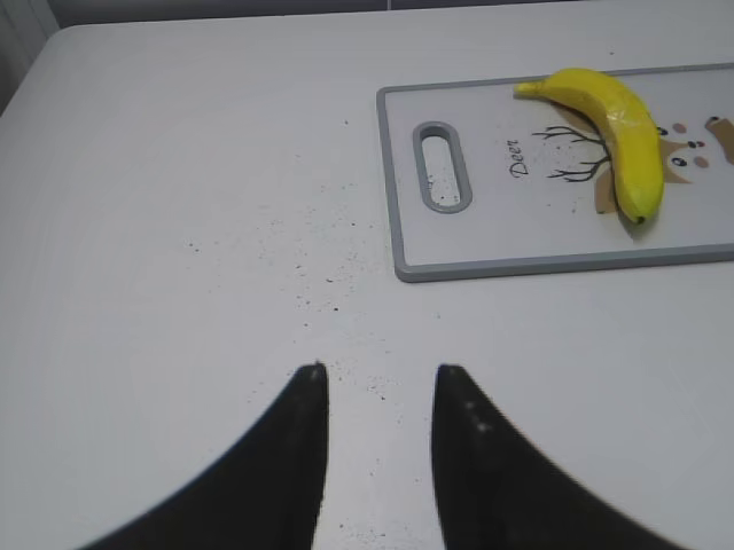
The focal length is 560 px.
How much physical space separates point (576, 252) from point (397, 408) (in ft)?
0.578

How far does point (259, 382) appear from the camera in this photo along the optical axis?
1.187ft

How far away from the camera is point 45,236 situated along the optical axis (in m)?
0.445

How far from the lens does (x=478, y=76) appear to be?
0.559 m

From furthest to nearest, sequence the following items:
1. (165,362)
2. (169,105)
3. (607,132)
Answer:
(169,105) > (607,132) > (165,362)

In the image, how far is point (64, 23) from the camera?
659 mm

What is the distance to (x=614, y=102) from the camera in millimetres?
467

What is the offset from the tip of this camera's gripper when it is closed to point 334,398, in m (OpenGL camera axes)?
(-0.025, -0.057, -0.234)

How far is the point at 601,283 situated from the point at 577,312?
0.109 feet

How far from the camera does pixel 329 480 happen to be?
323 millimetres

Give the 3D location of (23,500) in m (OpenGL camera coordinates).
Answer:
(-0.197, -0.138, -0.321)

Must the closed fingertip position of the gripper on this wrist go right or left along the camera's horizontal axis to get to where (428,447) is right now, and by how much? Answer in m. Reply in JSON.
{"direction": "right", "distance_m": 0.032}

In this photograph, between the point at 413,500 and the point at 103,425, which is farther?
the point at 103,425

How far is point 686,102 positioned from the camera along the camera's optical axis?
51.4cm

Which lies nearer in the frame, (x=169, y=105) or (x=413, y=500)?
(x=413, y=500)

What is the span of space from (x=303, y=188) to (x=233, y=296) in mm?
115

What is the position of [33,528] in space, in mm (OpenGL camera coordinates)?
(-185, -150, -311)

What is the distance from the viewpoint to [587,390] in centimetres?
35.2

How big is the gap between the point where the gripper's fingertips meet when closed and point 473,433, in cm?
3.5

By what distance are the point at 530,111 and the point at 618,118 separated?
7.9cm

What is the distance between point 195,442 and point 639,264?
325mm

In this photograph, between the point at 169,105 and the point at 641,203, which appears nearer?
the point at 641,203

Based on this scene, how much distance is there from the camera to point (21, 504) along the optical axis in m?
0.320

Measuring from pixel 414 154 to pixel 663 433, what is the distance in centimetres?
27.8

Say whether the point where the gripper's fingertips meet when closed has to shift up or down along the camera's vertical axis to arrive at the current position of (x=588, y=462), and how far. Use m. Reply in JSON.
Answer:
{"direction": "down", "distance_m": 0.086}

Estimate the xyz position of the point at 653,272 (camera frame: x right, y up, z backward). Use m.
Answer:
(0.203, -0.012, -0.408)

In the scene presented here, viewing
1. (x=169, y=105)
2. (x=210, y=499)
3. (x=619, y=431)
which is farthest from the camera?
(x=169, y=105)
